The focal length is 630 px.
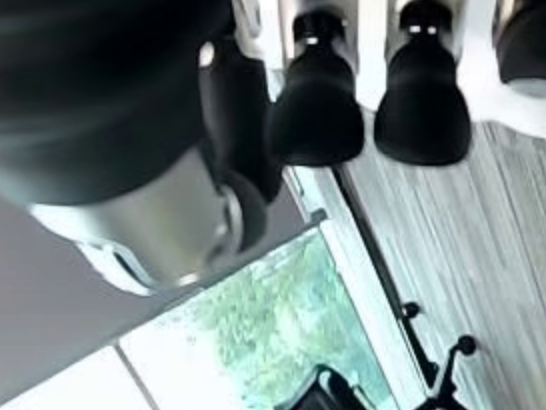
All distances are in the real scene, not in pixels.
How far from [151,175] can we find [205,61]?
0.060 meters

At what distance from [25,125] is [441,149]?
72 millimetres

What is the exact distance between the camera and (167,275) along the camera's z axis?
0.120m

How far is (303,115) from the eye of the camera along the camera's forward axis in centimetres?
12.4

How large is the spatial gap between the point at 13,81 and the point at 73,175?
0.018 m

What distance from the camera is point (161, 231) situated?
102 millimetres

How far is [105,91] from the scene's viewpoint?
2.85 inches

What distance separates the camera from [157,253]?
108 mm

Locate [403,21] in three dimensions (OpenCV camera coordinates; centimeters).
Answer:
(2.5, -3.5, 11.6)

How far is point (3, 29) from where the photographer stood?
6.3 centimetres

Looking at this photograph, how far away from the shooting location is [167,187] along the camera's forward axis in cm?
9.5

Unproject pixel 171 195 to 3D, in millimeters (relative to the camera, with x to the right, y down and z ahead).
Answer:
(-15, -2, 97)

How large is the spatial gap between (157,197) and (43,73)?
30mm

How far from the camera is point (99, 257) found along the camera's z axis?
4.18 inches

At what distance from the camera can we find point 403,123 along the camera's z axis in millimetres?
117

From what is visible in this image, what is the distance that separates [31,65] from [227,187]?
6.5 centimetres

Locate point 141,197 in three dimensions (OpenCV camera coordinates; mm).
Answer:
(-18, -1, 93)
